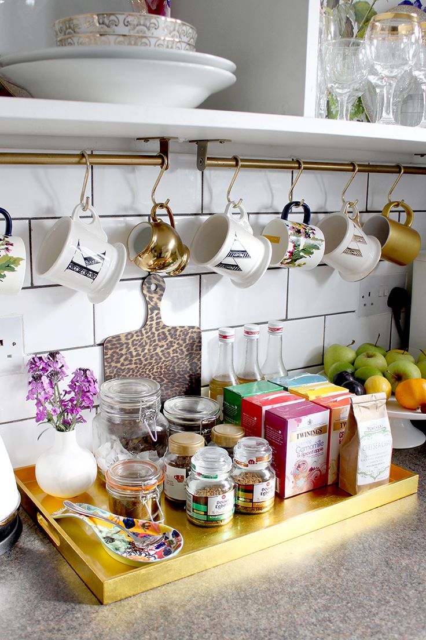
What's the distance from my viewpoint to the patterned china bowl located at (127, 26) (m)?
1.194 m
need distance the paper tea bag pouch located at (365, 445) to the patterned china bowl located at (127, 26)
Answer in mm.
700 mm
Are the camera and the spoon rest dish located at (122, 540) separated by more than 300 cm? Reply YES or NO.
NO
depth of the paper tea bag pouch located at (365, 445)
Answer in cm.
151.7 cm
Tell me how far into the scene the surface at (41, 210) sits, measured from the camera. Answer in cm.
148.9 cm
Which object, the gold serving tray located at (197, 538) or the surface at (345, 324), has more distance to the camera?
the surface at (345, 324)
